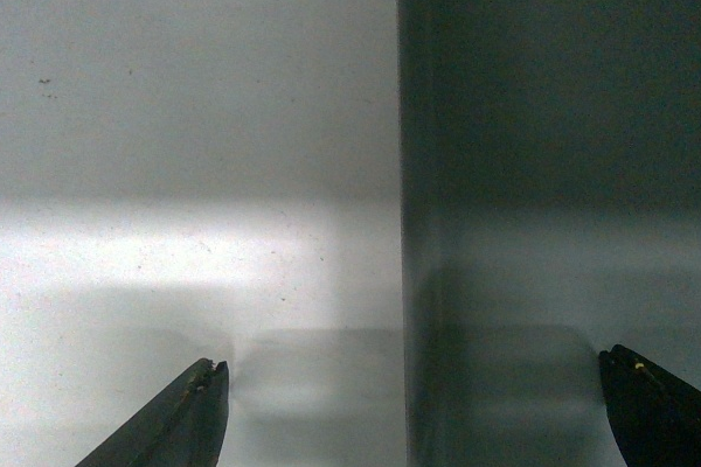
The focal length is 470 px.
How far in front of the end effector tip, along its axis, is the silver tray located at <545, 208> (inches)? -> About 1 in.
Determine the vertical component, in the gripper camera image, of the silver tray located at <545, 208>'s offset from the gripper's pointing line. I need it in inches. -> Up: 1 in.
